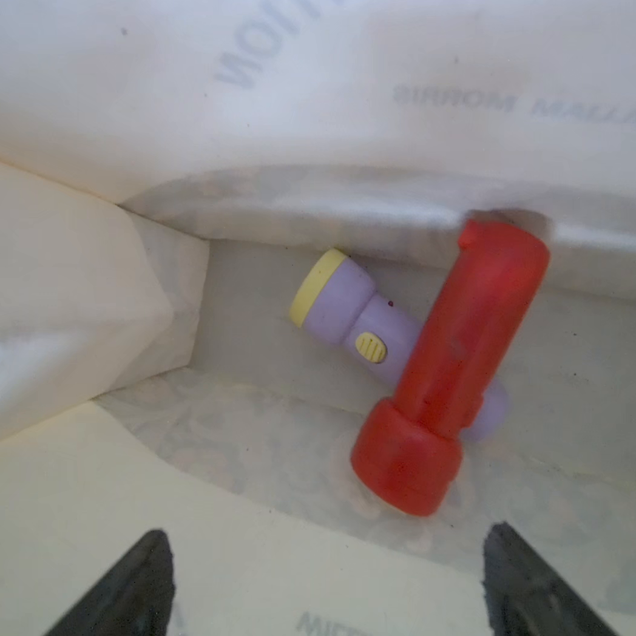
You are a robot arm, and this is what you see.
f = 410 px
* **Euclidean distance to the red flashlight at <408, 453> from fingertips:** 8 centimeters
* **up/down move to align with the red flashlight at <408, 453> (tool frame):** down by 4 centimeters
